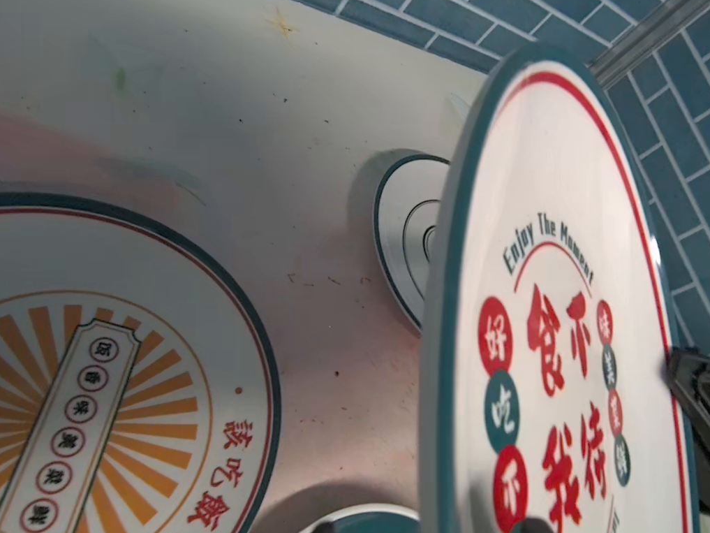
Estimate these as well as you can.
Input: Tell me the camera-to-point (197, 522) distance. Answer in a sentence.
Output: It's 22.2 cm away.
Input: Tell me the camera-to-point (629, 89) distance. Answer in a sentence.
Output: It's 65.9 cm away.
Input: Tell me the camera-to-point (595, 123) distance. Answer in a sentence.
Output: It's 17.1 cm away.
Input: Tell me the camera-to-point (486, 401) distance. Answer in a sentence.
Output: It's 9.3 cm away.
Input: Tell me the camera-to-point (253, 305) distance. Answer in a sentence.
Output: It's 26.9 cm away.
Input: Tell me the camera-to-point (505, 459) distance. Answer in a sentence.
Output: It's 9.6 cm away.
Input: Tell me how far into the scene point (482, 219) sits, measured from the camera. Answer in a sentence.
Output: The camera is 9.7 cm from point (482, 219).
